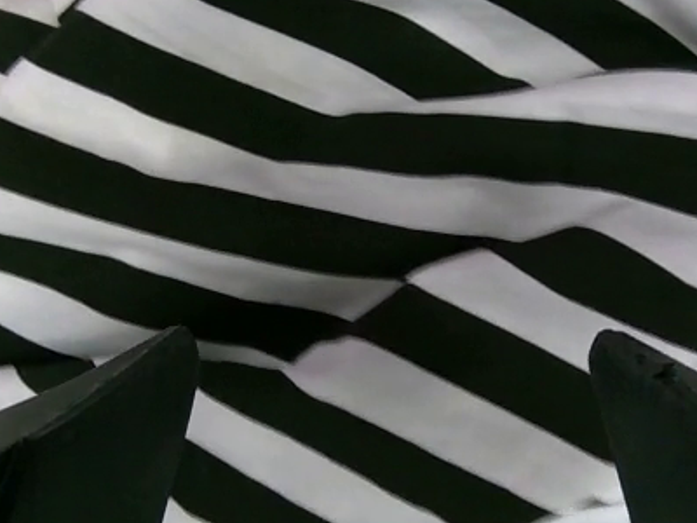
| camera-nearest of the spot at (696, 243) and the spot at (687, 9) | the spot at (696, 243) |
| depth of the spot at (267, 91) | 20.1 cm |
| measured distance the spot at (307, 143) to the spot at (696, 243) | 10.9 cm |
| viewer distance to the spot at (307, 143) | 20.1 cm |
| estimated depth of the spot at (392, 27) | 19.5 cm |
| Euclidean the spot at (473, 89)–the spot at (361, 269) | 6.4 cm |
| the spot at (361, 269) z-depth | 19.1 cm |
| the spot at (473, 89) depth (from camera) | 20.1 cm |
